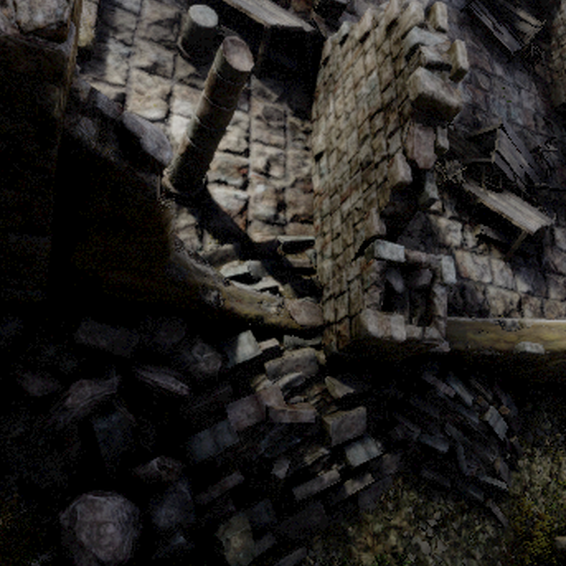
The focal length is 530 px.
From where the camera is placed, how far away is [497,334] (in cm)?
1006

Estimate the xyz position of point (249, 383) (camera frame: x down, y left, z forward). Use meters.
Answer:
(1.60, 0.49, 8.32)

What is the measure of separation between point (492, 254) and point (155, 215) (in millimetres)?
10069

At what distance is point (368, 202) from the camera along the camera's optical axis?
910 centimetres

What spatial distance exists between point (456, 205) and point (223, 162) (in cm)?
612

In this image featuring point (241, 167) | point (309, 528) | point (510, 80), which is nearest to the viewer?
point (309, 528)

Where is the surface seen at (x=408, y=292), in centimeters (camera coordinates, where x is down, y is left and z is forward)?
(17, -203, 828)

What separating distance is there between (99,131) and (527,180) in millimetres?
13429

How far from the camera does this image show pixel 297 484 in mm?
8128

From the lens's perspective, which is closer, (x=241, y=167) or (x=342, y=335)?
(x=342, y=335)

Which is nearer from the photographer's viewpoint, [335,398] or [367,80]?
[335,398]

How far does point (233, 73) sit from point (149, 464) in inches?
215

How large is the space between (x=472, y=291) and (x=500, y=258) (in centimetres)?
166

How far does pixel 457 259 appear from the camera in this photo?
12.6 meters

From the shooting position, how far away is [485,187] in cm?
1322

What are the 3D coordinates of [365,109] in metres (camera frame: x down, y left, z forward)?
(-3.17, -1.56, 9.81)

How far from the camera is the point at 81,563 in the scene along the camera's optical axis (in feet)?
22.0

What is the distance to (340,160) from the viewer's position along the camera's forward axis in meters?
10.5

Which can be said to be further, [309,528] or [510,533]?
[510,533]

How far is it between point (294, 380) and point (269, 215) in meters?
3.81

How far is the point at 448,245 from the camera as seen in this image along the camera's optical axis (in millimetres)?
12626

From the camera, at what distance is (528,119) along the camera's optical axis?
16297 mm

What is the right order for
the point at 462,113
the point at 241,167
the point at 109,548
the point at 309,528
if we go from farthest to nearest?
the point at 462,113 → the point at 241,167 → the point at 309,528 → the point at 109,548
